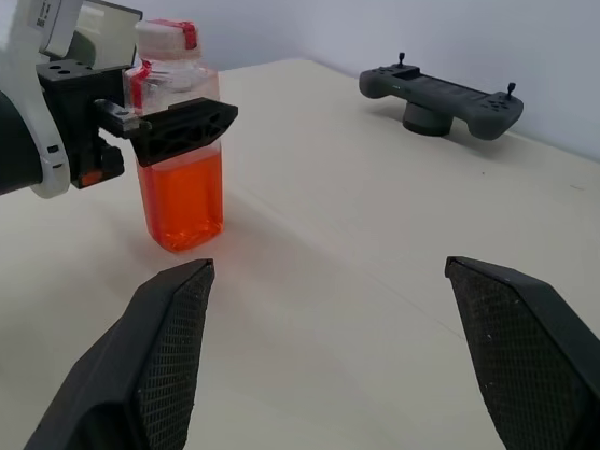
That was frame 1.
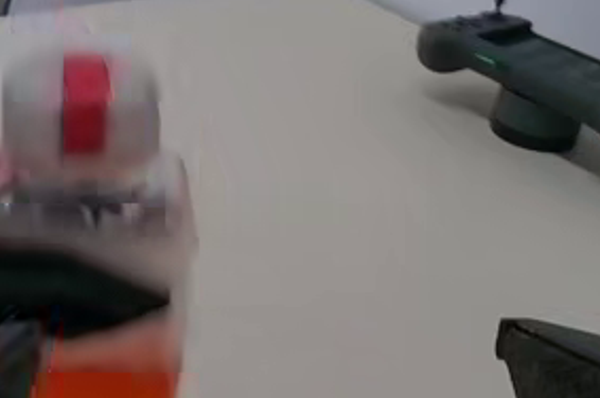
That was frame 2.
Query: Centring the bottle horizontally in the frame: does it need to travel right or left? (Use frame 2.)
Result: right
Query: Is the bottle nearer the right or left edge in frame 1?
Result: left
